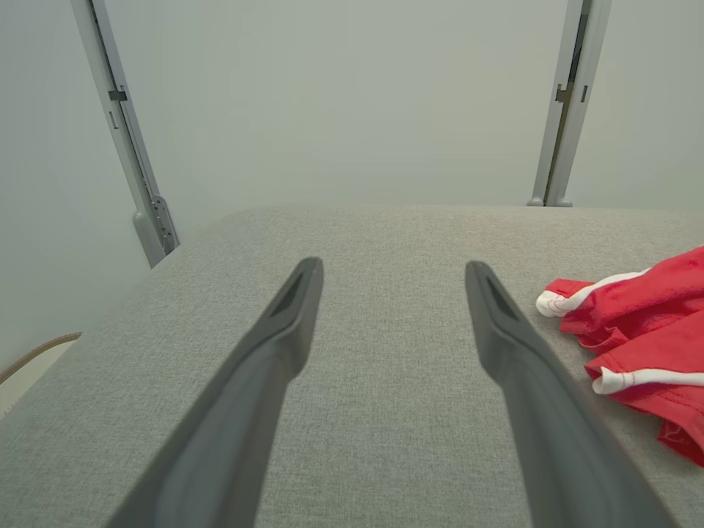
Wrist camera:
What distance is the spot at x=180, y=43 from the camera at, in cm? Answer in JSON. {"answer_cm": 76.9}
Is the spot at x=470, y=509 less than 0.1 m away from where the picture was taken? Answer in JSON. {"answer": false}
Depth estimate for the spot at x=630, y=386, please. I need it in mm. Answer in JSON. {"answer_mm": 198}
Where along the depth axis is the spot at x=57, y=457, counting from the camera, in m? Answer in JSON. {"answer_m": 0.230}
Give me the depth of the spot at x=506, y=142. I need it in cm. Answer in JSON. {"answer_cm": 78.9}
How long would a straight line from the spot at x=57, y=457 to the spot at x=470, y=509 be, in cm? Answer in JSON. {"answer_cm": 25.0}
